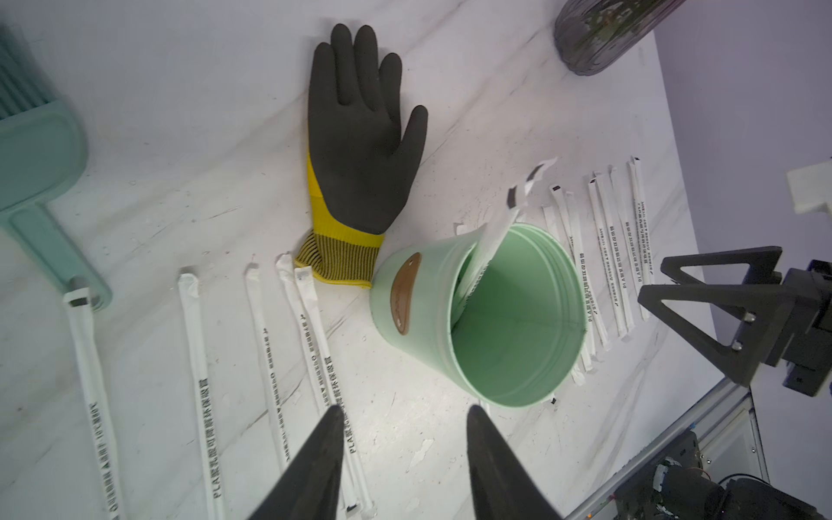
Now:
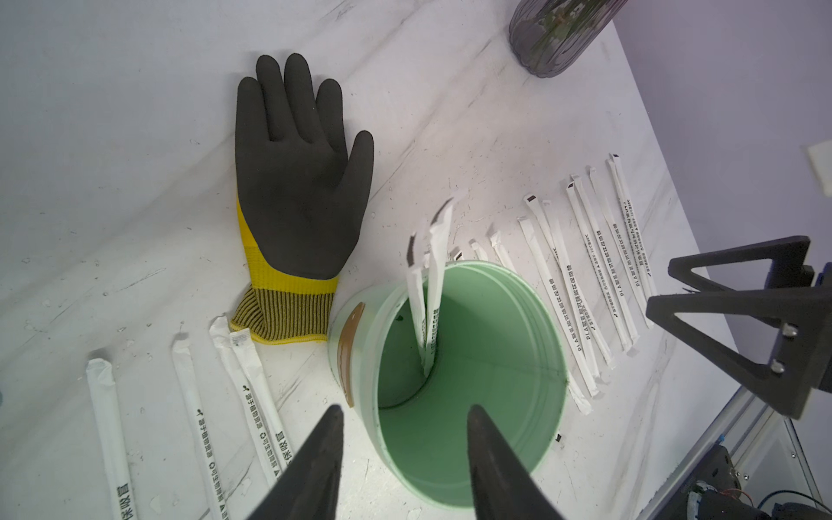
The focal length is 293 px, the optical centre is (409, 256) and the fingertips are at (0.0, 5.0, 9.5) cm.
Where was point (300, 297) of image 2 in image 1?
[352, 247]
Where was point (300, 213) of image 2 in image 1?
[358, 173]
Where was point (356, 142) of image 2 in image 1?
[412, 115]
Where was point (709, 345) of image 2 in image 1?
[686, 327]
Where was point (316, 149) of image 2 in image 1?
[377, 117]
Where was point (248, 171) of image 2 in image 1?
[318, 129]
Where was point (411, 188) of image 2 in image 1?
[452, 164]
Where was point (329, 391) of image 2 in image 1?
[369, 331]
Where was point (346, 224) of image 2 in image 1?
[397, 188]
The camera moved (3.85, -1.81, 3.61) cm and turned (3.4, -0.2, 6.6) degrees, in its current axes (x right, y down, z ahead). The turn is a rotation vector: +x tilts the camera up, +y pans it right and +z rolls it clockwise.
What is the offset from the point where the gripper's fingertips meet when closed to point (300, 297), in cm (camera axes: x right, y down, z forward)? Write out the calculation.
In image 1: (352, 247)
Lens distortion: small
Corrected for the turn = (352, 247) rotated by (-3.4, 0.2, -6.6) degrees = (353, 271)
Parallax in x = 353 - 300 = 53 px
Pixels from centre = 353 - 409 = -56 px
Depth = (focal length * move right - pixels from centre * move ahead) / parallax = (293 * 3.85 - (-56) * 3.61) / 53 = (1128.05 - (-202.16)) / 53 = 1330.21 / 53 = 25.1 cm
Right of the camera = (x - centre x) * depth / focal length = (300 - 409) * 25.1 / 293 = -9.3 cm
Down from the camera = (y - centre y) * depth / focal length = (297 - 256) * 25.1 / 293 = 3.5 cm
From the fingertips = (right, down, depth) - fingertips = (-9.3, 3.5, 25.1) - (0.0, 5.0, 9.5) = (-9.3, -1.5, 15.6) cm
Between the fingers? no
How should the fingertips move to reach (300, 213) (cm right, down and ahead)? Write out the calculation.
In image 1: (358, 173)
Lens distortion: small
Corrected for the turn = (358, 173) rotated by (-3.4, 0.2, -6.6) degrees = (352, 198)
Parallax in x = 352 - 300 = 52 px
Pixels from centre = 352 - 409 = -57 px
Depth = (focal length * move right - pixels from centre * move ahead) / parallax = (293 * 3.85 - (-57) * 3.61) / 52 = (1128.05 - (-205.77)) / 52 = 1333.82 / 52 = 25.7 cm
Right of the camera ≈ -9.6 cm
Down from the camera ≈ -3.5 cm
From the fingertips = (right, down, depth) - fingertips = (-9.6, -3.5, 25.7) - (0.0, 5.0, 9.5) = (-9.6, -8.5, 16.2) cm
Between the fingers? no
